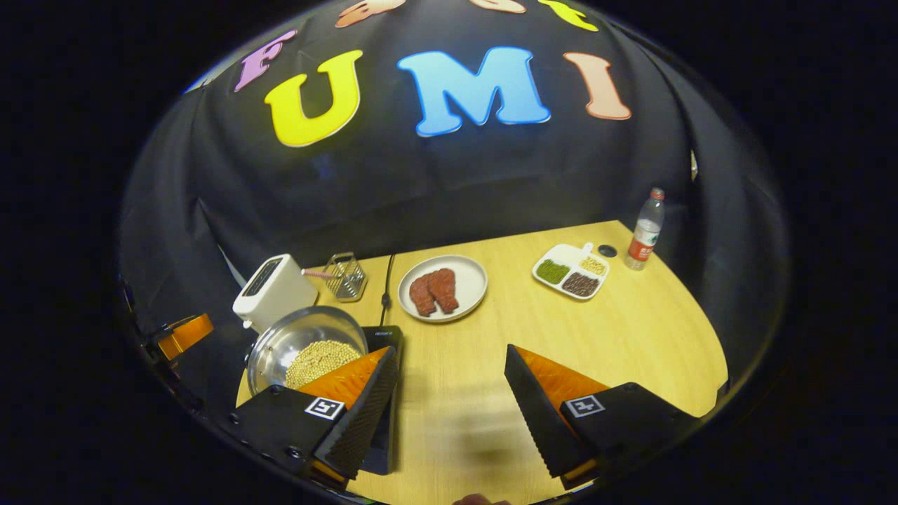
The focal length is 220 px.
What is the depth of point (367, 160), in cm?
50.9
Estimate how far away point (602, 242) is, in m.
0.54
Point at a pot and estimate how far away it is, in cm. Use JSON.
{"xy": [280, 344], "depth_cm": 30.3}
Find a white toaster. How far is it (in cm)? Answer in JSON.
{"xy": [273, 291], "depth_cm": 40.4}
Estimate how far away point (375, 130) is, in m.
0.46
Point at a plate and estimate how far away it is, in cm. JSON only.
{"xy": [471, 270], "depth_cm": 54.9}
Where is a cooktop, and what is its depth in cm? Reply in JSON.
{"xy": [384, 334], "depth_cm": 37.4}
